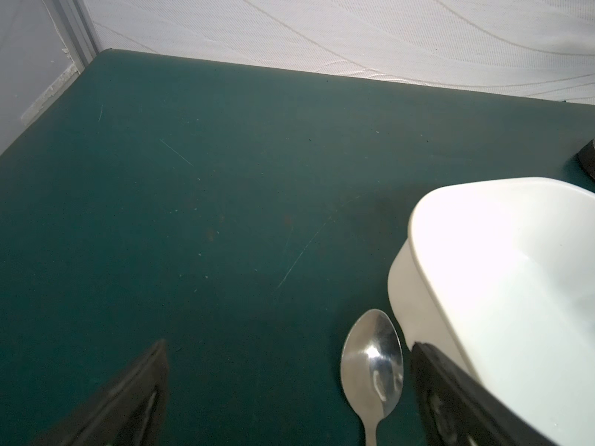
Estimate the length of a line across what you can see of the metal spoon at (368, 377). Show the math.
Actual size: about 3.5 cm
Opposite edges: (340, 377), (402, 377)
Size in pixels = 402 - 340 = 62 px
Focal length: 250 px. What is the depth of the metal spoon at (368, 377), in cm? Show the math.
Distance = focal length * actual size / size in pixels = 250 * 3.5 / 62 = 14.1 cm
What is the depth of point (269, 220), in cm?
20.5
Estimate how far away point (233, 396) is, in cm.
13.4
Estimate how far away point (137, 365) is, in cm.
7.9
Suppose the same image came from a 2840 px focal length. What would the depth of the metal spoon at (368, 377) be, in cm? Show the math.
Distance = focal length * actual size / size in pixels = 2840 * 3.5 / 62 = 160.3 cm
